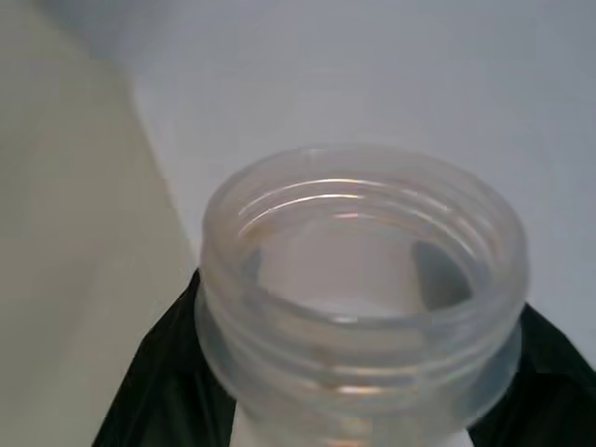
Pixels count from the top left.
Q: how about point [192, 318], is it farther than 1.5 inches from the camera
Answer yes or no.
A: Yes.
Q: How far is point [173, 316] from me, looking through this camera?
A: 3.1 inches from the camera.
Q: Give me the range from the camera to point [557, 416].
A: Approximately 2.6 inches.
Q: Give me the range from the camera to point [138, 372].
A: I'd estimate 2.7 inches.
